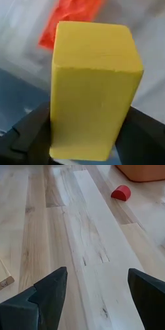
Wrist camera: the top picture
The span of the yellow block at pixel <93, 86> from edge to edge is 2.9 cm.
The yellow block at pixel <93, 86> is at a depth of 7.2 cm.
